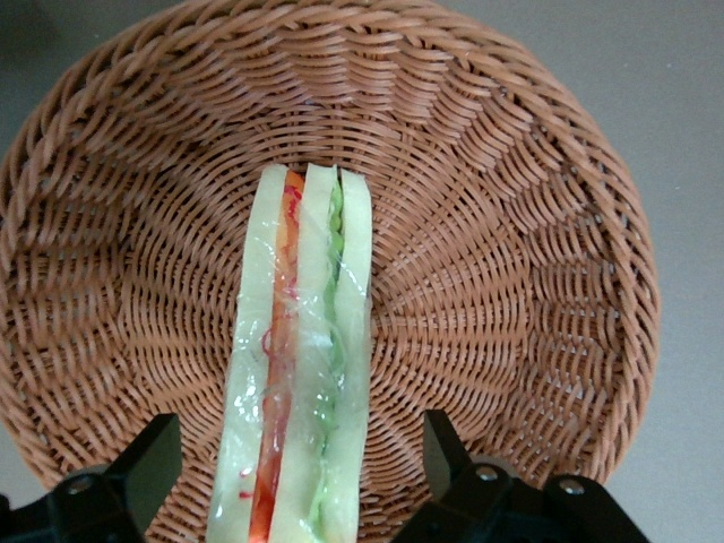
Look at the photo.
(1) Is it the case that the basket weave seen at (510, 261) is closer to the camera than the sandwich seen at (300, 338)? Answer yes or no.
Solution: No
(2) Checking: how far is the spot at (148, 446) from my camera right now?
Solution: 128 millimetres
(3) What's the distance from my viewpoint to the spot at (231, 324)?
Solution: 230 millimetres
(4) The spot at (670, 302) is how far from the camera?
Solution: 242 millimetres
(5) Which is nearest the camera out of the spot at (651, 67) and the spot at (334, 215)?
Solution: The spot at (334, 215)
